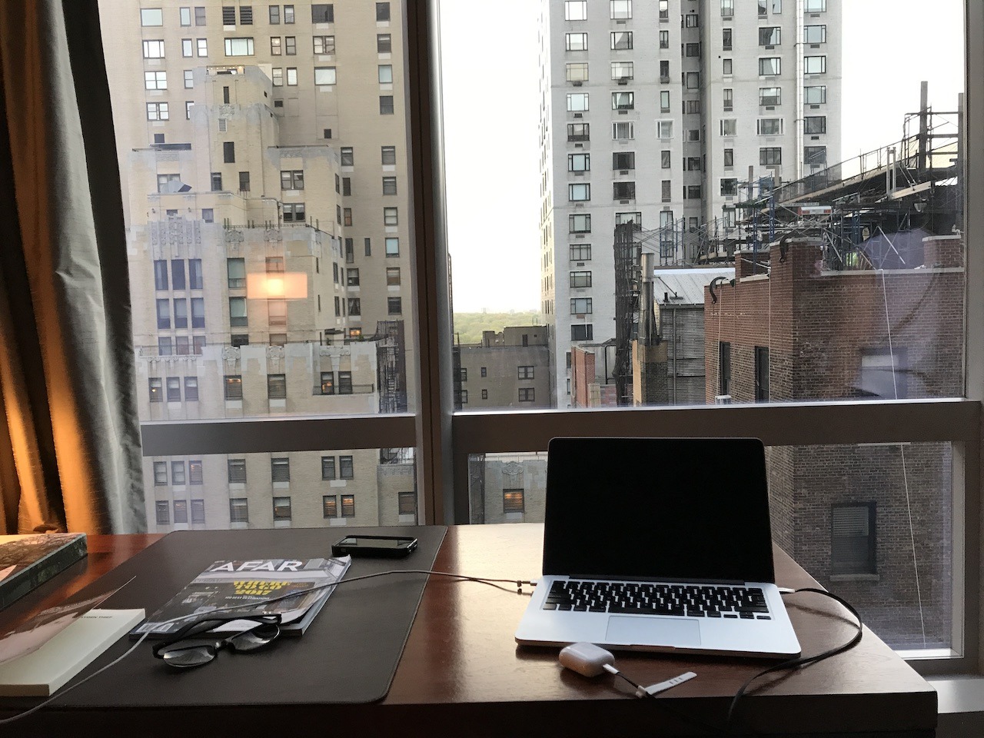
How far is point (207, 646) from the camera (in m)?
1.012
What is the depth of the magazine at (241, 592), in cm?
117.7
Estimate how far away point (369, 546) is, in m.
1.372
